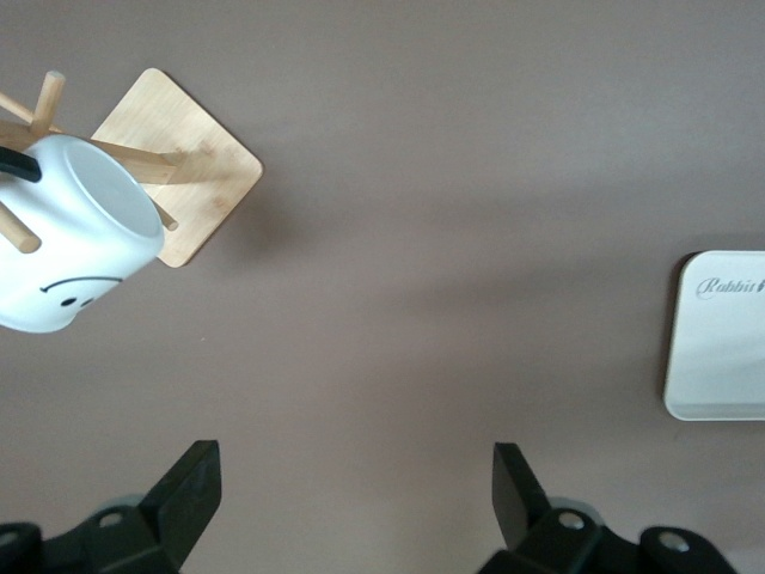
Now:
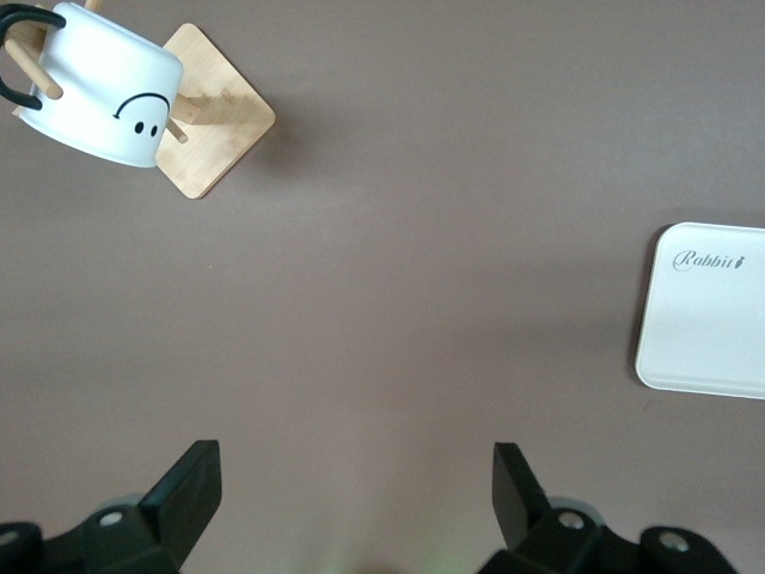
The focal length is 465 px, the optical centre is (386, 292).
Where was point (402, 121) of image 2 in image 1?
[406, 164]
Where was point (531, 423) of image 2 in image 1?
[562, 467]
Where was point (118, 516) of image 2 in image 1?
on the gripper
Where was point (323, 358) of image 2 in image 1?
[338, 424]
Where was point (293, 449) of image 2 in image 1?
[313, 522]
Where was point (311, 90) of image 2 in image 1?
[301, 136]
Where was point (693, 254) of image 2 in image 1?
[717, 280]
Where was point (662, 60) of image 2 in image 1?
[677, 82]
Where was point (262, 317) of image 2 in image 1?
[267, 388]
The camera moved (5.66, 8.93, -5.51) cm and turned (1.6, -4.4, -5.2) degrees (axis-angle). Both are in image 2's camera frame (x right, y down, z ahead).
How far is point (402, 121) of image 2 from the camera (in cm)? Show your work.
Same point in image 1: (406, 164)
Lens distortion: small
With the camera's turn undone = (406, 164) rotated by (-1.6, 4.4, 5.2) degrees = (453, 181)
Disparity in y = 181 - 121 = 60 px
Pixels from centre = 181 - 292 = -111 px
Depth = (focal length · move down - pixels from centre · move ahead) / disparity = (465 · 8.93 - (-111) · (-5.51)) / 60 = (4152.45 - 611.61) / 60 = 3540.84 / 60 = 59.0 cm
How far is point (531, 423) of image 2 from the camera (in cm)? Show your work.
Same point in image 1: (562, 467)
Lens distortion: small
With the camera's turn undone = (562, 467) rotated by (-1.6, 4.4, 5.2) degrees = (588, 505)
Disparity in y = 505 - 423 = 82 px
Pixels from centre = 505 - 292 = 213 px
Depth = (focal length · move down - pixels from centre · move ahead) / disparity = (465 · 8.93 - 213 · (-5.51)) / 82 = (4152.45 - (-1173.63)) / 82 = 5326.08 / 82 = 65.0 cm
